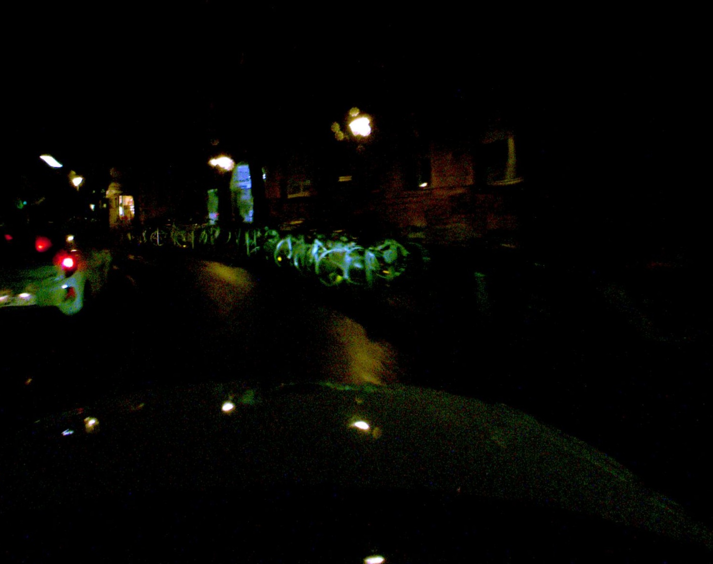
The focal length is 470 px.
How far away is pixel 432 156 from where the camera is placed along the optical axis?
46.4ft

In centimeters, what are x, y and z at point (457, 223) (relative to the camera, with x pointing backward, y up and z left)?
(-1343, 161, -274)

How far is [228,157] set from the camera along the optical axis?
22.2 m

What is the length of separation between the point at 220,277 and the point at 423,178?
7.63m

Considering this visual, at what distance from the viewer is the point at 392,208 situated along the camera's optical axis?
15765 mm

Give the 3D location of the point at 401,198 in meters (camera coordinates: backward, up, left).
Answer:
(-15.33, 2.63, -1.45)

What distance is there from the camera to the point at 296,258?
9830mm

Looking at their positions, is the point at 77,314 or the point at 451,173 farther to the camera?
the point at 451,173

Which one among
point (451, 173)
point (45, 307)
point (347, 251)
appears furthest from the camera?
point (451, 173)

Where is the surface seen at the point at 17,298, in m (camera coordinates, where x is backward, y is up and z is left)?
(-5.29, -0.26, 4.15)

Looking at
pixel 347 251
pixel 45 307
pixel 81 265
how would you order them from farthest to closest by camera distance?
pixel 347 251 > pixel 81 265 > pixel 45 307

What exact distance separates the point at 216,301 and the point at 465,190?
307 inches

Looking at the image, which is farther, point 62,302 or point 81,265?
point 81,265

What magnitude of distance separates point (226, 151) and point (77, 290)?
17931 millimetres

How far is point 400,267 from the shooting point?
928 cm

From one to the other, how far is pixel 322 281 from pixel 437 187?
21.3ft

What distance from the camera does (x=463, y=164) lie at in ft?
42.4

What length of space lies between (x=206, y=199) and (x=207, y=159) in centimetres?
221

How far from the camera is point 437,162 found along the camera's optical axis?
553 inches

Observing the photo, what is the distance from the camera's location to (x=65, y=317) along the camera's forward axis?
5.51 metres

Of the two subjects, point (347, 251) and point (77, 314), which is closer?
point (77, 314)

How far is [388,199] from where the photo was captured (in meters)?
15.8

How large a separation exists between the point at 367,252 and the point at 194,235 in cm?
1050
